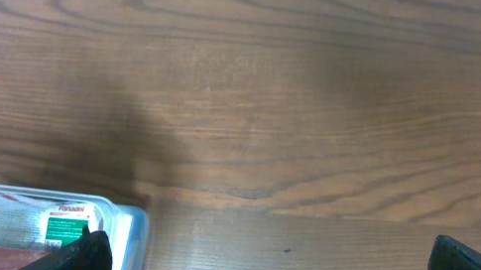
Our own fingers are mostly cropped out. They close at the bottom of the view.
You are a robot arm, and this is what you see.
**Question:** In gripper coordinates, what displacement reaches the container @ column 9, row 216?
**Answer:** left 23.4 cm, down 10.9 cm, forward 15.8 cm

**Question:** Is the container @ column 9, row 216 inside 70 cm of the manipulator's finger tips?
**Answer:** yes

